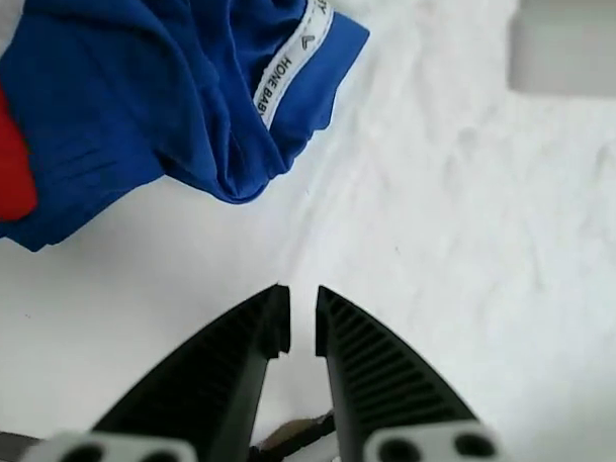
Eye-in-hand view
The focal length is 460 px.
the crumpled blue shirt at column 180, row 105–the red shirt at column 2, row 145 distance: 7cm
far object point column 53, row 446 vs the red shirt at column 2, row 145: the red shirt at column 2, row 145
point column 425, row 275 observed depth: 23cm
estimated 3D distance, point column 243, row 40 to point column 53, row 446: 14cm
the crumpled blue shirt at column 180, row 105 distance to camera: 16cm
point column 150, row 220 observed depth: 21cm
point column 243, row 40 depth from viewpoint: 16cm
